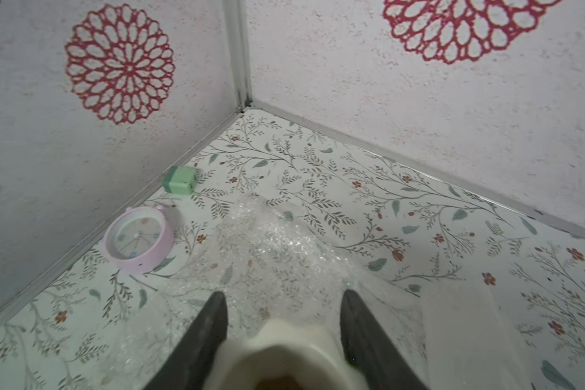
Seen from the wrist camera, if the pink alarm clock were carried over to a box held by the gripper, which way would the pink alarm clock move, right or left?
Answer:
right
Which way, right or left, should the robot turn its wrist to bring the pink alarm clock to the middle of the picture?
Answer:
left
